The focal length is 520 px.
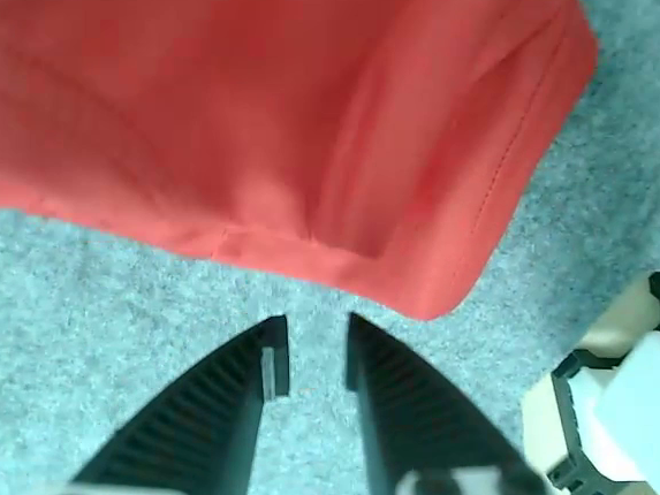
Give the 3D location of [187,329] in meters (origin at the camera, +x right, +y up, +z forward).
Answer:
(-0.053, -0.030, 0.190)

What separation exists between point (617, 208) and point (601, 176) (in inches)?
0.62

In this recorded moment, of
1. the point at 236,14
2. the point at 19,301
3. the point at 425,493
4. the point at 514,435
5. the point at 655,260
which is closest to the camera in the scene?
the point at 425,493

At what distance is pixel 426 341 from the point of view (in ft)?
0.677

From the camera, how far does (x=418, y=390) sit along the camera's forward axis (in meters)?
0.102

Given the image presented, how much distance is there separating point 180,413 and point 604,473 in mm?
225

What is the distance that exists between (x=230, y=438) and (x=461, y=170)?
0.110 meters

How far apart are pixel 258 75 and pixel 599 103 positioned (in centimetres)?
11.5

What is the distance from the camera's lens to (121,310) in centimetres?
18.3

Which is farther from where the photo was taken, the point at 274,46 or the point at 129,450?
the point at 274,46

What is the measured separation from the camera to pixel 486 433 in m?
0.090

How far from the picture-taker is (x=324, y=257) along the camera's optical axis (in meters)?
0.174

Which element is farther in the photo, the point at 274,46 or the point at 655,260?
the point at 655,260

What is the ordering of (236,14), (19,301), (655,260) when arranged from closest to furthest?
(236,14) < (19,301) < (655,260)

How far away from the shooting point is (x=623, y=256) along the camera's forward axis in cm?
20.3

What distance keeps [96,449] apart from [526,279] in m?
0.183

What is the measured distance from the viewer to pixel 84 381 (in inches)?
7.62

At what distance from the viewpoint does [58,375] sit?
0.190 m

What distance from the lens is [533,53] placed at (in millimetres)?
155

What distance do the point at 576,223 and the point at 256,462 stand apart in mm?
162

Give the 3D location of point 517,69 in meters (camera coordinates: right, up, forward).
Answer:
(0.056, 0.053, 0.155)

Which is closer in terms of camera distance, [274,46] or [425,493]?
[425,493]

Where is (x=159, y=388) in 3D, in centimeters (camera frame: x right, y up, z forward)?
(-6.6, -5.4, 20.0)
